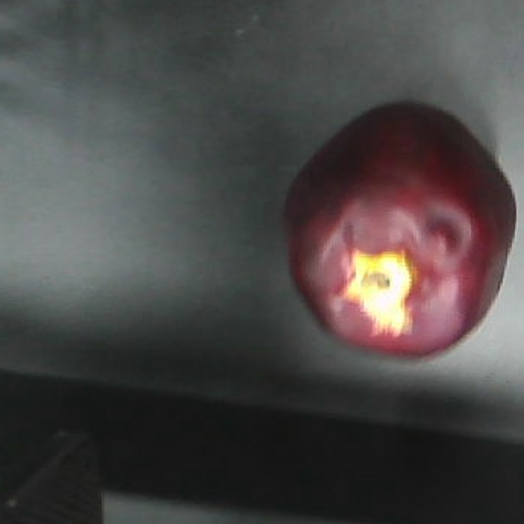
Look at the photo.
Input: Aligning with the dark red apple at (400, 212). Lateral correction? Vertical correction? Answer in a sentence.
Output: I'd say 0.9 centimeters to the right and 1.9 centimeters up.
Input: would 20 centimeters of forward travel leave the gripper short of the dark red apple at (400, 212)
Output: No.
